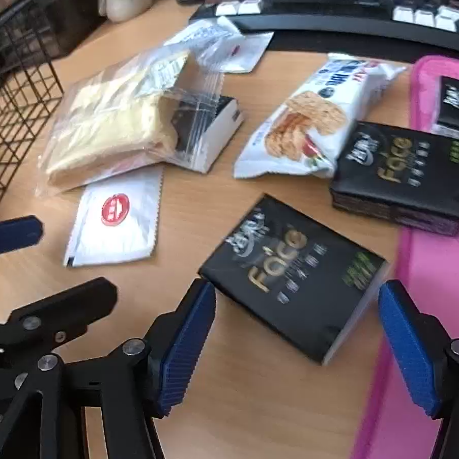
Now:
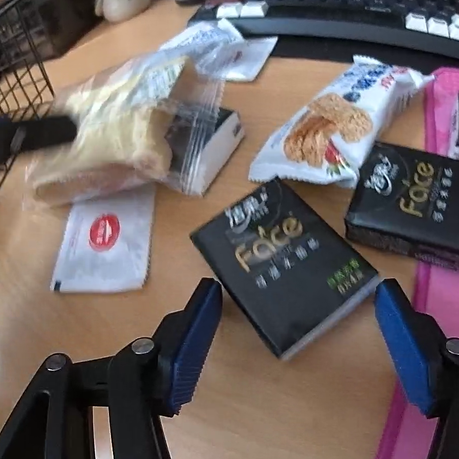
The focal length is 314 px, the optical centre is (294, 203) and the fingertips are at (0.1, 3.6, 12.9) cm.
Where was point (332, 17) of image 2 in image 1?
[323, 12]
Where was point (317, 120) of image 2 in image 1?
[294, 116]
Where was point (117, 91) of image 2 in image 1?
[126, 83]
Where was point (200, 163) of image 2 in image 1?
[203, 144]
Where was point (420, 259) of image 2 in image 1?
[401, 223]
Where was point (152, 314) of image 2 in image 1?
[160, 281]
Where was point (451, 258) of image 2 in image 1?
[428, 219]
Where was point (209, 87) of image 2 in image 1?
[210, 77]
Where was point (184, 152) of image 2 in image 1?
[188, 134]
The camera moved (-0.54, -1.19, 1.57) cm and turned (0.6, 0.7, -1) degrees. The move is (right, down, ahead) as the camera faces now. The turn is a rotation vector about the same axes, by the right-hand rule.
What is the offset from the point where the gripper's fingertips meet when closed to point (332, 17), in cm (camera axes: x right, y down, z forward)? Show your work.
Same point in image 1: (323, 12)
Lens distortion: significant, but it mostly cancels in the depth
With the camera's turn undone = (323, 12) rotated by (-0.6, -0.7, 1) degrees = (322, 17)
Disparity in x = 322 - 332 = -10 px
Pixels from centre = 322 - 294 = 28 px
Depth = (focal length * move right - pixels from centre * move ahead) / disparity = (314 * (-0.54) - 28 * 1.57) / (-10) = (-169.56 - 43.96) / (-10) = -213.52 / (-10) = 21.4 cm
Right of the camera ~ 2.9 cm
Down from the camera ~ -14.6 cm
Offset = (right, down, depth) - fingertips = (2.9, -14.6, 21.4) - (0.1, 3.6, 12.9) = (2.8, -18.2, 8.5) cm
If I closed now, would that point be between the fingertips? no
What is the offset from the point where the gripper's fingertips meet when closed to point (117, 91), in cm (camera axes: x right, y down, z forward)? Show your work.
Same point in image 1: (126, 83)
Lens distortion: too large to triangulate
Estimated depth ~ 15.8 cm
Right of the camera ~ -10.7 cm
Down from the camera ~ -6.7 cm
Offset = (right, down, depth) - fingertips = (-10.7, -6.7, 15.8) - (0.1, 3.6, 12.9) = (-10.8, -10.3, 2.9) cm
If I closed now, would that point be between the fingertips? no
